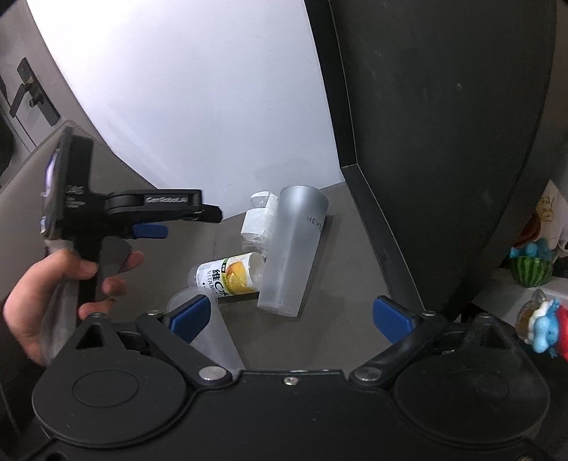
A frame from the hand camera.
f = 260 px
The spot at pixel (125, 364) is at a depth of 53mm.
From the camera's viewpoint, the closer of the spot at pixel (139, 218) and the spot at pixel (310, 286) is the spot at pixel (139, 218).
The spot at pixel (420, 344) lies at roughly 68mm from the camera.
